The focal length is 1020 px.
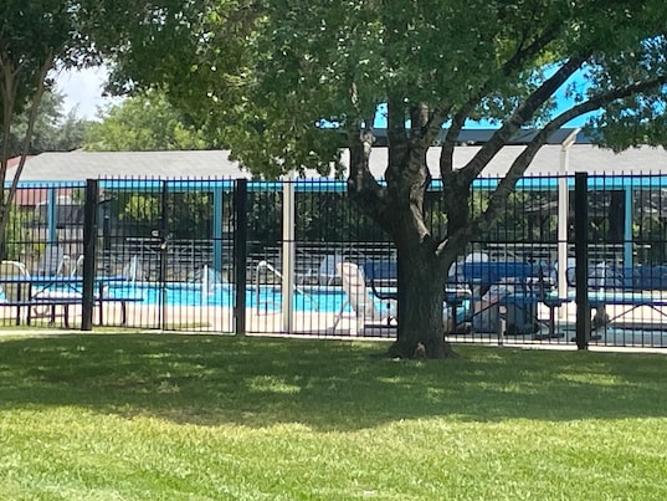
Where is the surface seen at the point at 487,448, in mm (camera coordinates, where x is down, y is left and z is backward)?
(1346, -1049, -6944)

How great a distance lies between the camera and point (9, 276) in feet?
64.6

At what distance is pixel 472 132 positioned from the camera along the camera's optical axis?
30.2 m

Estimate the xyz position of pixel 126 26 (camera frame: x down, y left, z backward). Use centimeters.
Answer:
(-246, 228, -1119)

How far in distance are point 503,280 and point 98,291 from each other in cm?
706

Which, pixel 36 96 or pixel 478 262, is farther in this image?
pixel 478 262

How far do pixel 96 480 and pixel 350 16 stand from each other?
490 cm

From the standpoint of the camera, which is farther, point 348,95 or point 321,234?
point 321,234

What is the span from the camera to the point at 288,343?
14123mm

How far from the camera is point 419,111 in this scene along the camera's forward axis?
11841 mm

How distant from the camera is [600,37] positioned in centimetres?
922

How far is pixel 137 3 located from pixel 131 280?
878cm

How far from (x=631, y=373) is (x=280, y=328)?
683cm

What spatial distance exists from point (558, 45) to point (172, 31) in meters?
4.38

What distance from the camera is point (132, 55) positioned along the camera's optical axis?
12.4 m

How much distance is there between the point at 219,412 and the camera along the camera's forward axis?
8.42 meters

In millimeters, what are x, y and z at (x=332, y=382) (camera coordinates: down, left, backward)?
(1325, 13, -10229)

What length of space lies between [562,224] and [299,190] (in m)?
5.02

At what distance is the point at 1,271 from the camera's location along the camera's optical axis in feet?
68.8

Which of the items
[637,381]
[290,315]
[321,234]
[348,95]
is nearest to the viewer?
[348,95]

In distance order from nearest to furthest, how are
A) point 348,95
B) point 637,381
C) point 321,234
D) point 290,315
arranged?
point 348,95
point 637,381
point 290,315
point 321,234

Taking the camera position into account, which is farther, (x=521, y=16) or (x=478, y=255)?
(x=478, y=255)

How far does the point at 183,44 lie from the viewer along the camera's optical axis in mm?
12166
